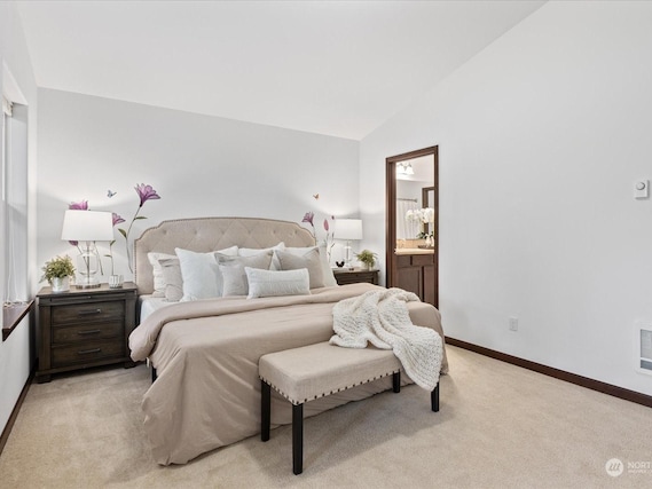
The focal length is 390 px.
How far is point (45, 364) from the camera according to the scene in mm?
3018

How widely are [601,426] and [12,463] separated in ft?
10.7

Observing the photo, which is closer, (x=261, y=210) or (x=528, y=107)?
(x=528, y=107)

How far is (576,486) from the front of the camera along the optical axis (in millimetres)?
1786

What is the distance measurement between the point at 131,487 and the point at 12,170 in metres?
2.43

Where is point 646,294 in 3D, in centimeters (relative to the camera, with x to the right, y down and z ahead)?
(220, 35, 265)

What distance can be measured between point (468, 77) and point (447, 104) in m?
0.32

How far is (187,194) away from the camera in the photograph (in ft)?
13.4

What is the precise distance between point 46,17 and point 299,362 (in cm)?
279

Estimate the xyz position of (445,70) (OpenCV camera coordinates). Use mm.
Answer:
(1202, -1757, 3905)

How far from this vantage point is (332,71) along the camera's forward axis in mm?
3673

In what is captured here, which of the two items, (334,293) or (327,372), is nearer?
(327,372)

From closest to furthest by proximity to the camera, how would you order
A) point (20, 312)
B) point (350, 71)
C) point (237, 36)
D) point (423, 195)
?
point (20, 312), point (237, 36), point (350, 71), point (423, 195)

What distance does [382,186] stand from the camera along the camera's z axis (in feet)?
16.2

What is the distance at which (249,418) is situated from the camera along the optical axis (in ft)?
7.19

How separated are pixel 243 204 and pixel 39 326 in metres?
2.18

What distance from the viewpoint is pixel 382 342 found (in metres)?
2.34

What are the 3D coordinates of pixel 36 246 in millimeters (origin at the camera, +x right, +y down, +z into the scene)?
(-2503, 20, 3368)

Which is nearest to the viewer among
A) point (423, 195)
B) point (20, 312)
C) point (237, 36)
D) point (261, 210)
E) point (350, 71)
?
point (20, 312)

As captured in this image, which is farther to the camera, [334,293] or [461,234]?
[461,234]

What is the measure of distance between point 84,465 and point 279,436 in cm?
98

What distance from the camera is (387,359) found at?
88.3 inches

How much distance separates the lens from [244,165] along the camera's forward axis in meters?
4.42
